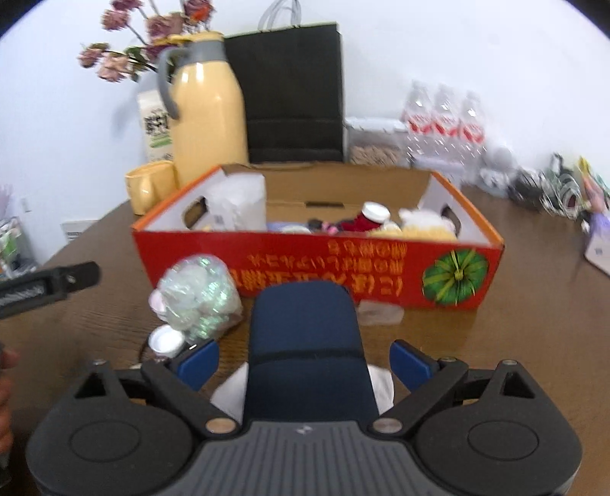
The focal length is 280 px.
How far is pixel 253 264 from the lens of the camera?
0.226 metres

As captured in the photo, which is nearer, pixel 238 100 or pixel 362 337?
pixel 362 337

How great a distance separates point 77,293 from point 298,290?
0.295 meters

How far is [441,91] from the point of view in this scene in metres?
0.469

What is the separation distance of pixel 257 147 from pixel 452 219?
417 millimetres

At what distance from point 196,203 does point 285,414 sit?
0.299m

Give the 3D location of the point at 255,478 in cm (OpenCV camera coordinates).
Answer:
(-0.9, 3.5, 4.0)

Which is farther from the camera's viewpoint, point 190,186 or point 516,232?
point 516,232

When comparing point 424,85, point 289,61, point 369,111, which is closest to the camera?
point 289,61

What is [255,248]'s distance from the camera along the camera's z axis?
0.217 metres

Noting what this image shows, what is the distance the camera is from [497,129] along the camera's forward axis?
49.2cm

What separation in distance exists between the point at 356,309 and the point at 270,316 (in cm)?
10.3

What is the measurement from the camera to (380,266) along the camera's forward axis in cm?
21.3

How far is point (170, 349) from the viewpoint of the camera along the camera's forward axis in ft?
0.629

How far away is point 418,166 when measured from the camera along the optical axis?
482 mm

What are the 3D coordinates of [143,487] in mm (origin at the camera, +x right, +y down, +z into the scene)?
(-28, 37, 33)

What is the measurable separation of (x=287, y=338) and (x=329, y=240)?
0.306 ft

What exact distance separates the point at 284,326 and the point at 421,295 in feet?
0.455

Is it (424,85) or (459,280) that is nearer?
(459,280)

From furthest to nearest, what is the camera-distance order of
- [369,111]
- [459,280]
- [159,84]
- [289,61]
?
1. [369,111]
2. [289,61]
3. [159,84]
4. [459,280]

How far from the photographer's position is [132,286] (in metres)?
0.274

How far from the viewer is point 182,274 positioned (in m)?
0.183

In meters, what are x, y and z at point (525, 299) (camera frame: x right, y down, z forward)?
(0.237, 0.026, 0.238)
